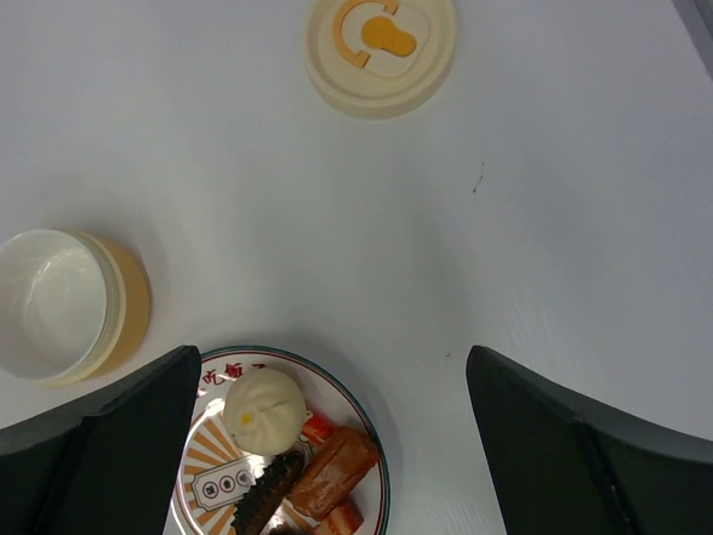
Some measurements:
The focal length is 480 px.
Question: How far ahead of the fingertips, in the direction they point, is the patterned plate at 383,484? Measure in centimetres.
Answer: 2.8 centimetres

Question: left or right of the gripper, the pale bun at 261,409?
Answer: left

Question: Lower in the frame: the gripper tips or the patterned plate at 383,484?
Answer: the patterned plate at 383,484

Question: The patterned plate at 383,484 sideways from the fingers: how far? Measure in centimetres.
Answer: 3.3 centimetres right

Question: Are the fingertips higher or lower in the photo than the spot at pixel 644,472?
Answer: higher

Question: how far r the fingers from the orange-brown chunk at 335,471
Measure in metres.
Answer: 0.195 metres

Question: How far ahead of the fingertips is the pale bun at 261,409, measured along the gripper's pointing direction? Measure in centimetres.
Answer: 6.1 centimetres

